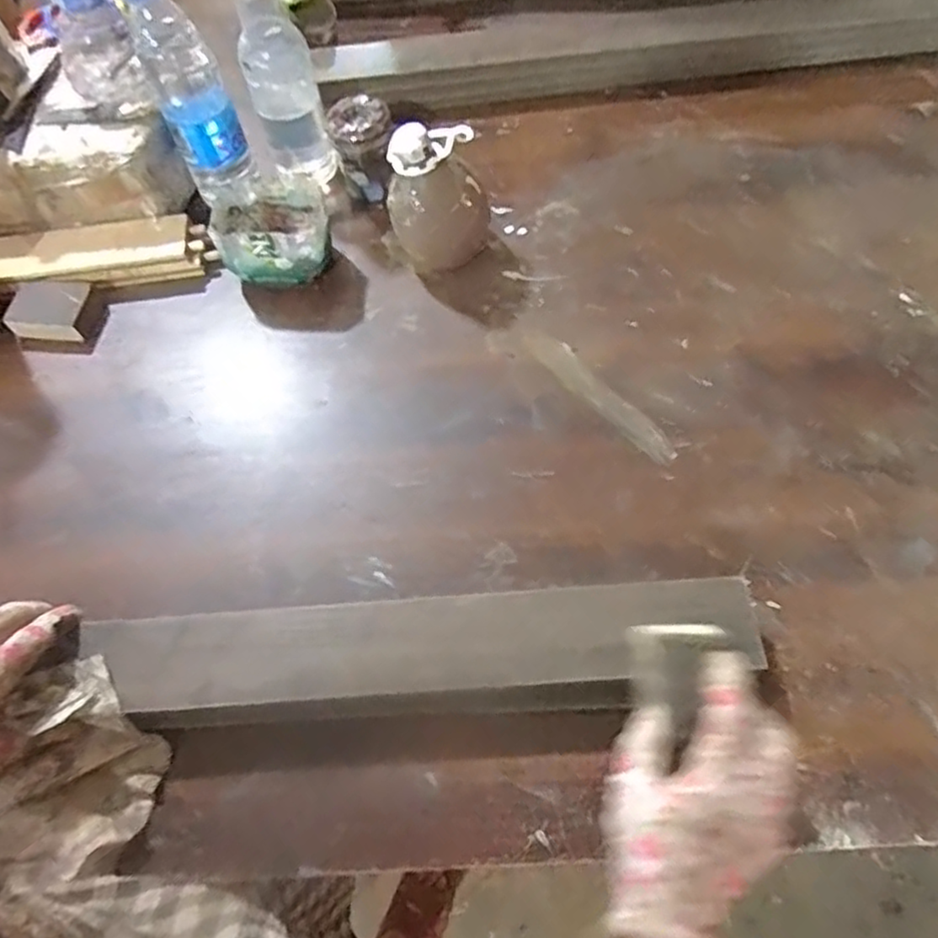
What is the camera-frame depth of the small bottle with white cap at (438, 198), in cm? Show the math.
Edges: (415, 121), (446, 271)
True span across the view ≈ 14.0 cm
Span in pixels = sqrt((446 - 415)^2 + (271 - 121)^2) = 153 px
Focal length ≈ 660 px
Distance = focal length * true span / span in pixels = 660 * 14.0 / 153 = 60.4 cm
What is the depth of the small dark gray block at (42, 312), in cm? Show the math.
Edges: (5, 311), (82, 311)
True span across the view ≈ 7.3 cm
Span in pixels = 82 - 5 = 77 px
Distance = focal length * true span / span in pixels = 660 * 7.3 / 77 = 62.6 cm
